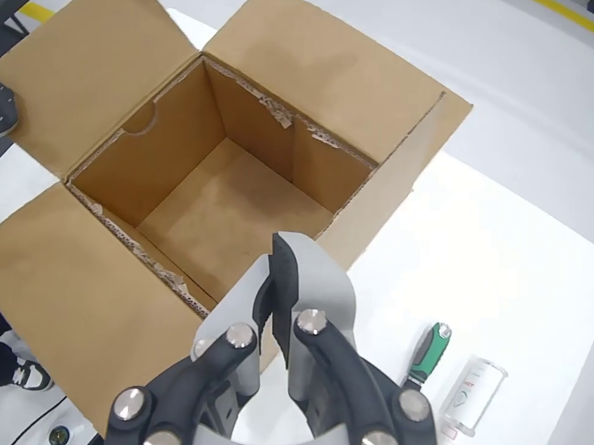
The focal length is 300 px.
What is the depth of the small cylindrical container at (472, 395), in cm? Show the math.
Real span ≈ 9.8 cm
Edges: (452, 430), (490, 362)
Apparent span = √((490 - 452)² + (430 - 362)²) = 78 px
Depth = focal length · real span / apparent span = 300 · 9.8 / 78 = 37.7 cm
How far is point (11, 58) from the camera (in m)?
0.288
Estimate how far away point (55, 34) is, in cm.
30.4
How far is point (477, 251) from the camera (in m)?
0.440
